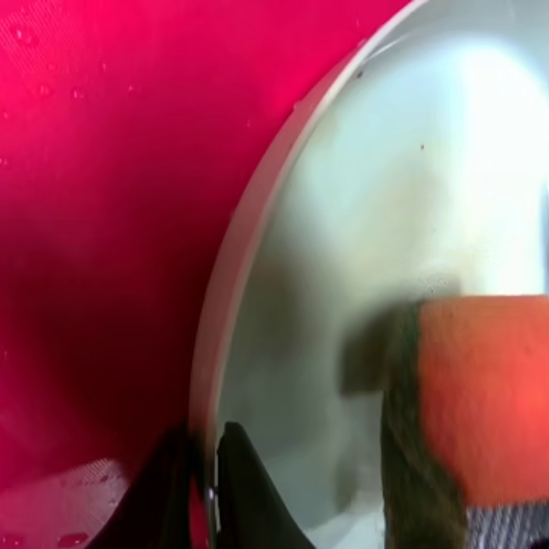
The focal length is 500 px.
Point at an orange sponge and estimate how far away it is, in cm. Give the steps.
Location: (507, 382)
Endpoints: (506, 298), (512, 502)
Size in pixels = √((512 - 506)² + (502 - 298)²) = 204 px
Real size ≈ 4.2 cm
Depth = focal length × real size / size in pixels = 500 × 4.2 / 204 = 10.3 cm
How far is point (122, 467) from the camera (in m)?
0.101
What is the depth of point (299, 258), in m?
0.112
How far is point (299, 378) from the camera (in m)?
0.117
